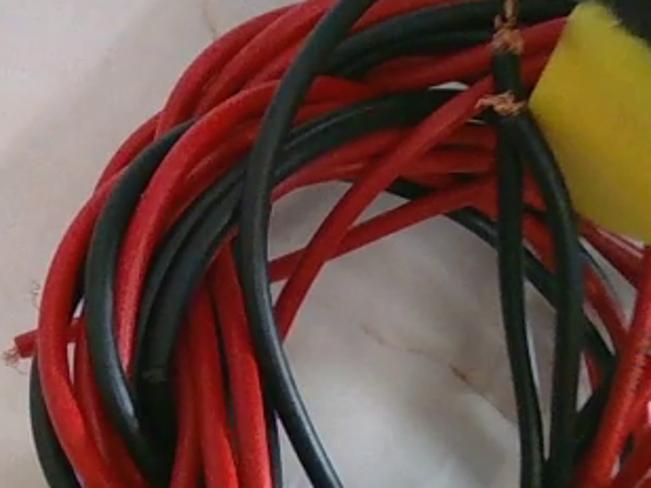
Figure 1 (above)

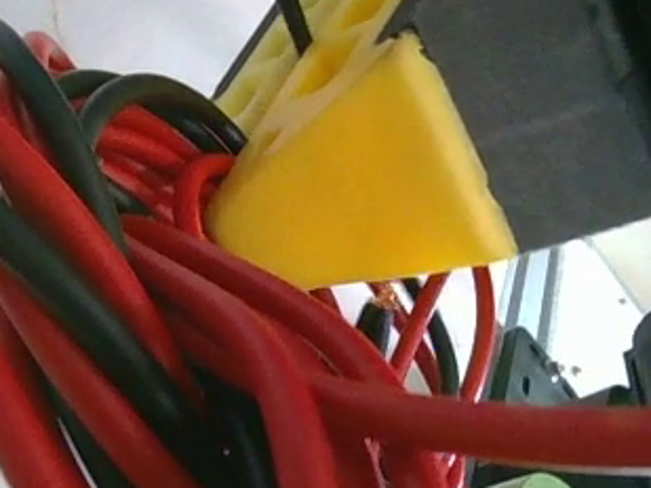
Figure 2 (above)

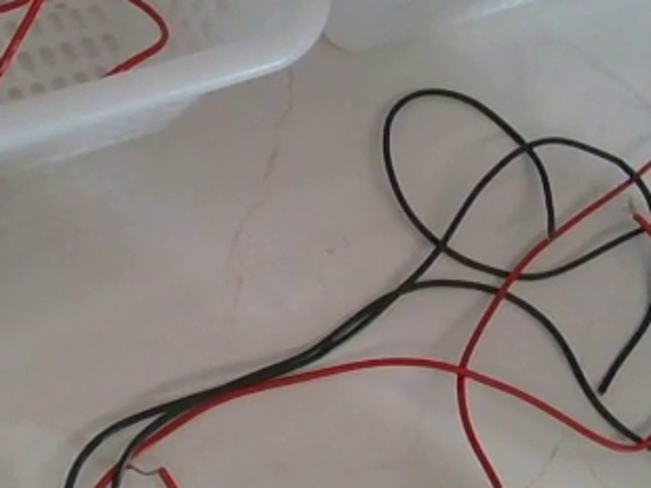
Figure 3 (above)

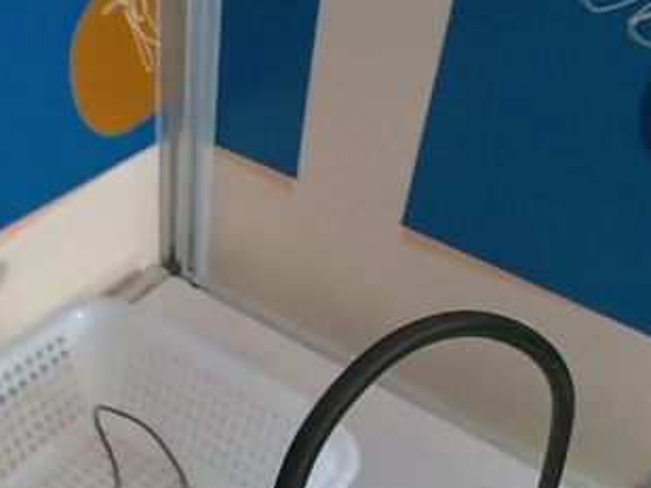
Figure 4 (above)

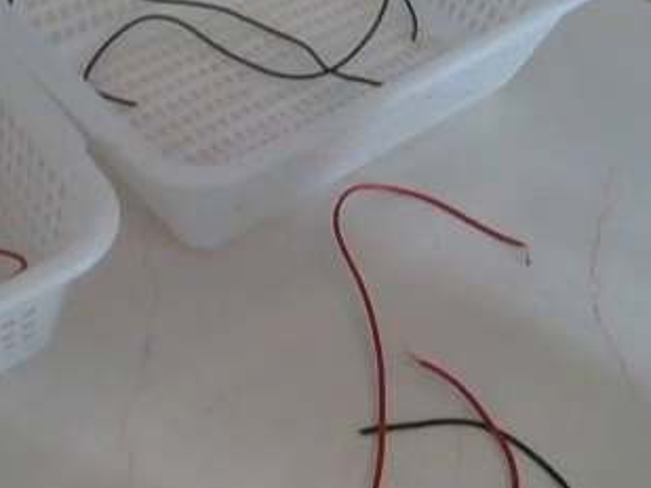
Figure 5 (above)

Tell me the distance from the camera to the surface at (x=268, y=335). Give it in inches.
around 17.4 inches
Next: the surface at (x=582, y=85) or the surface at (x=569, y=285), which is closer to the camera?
the surface at (x=569, y=285)
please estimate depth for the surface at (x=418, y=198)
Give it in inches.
around 20.5 inches
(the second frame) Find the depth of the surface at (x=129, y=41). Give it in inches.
around 13.8 inches
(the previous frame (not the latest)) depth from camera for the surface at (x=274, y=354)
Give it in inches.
around 30.7 inches
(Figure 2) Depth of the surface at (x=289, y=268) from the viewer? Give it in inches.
around 4.6 inches
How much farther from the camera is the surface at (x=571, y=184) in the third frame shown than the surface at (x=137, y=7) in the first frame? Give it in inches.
11.5 inches
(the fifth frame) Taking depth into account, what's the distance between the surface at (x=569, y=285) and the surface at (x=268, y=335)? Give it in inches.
around 7.1 inches
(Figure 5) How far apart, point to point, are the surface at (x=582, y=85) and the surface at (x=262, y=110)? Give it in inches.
around 9.4 inches
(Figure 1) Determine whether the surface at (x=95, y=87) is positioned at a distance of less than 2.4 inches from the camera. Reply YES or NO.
NO
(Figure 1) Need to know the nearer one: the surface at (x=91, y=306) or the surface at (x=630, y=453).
the surface at (x=91, y=306)
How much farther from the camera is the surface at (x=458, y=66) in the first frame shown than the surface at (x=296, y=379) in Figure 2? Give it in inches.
1.9 inches
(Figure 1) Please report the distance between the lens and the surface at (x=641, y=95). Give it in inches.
around 3.0 inches
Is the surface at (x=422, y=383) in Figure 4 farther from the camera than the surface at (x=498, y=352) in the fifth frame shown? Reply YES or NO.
YES
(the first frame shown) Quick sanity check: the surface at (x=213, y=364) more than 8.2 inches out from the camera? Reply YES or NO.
NO
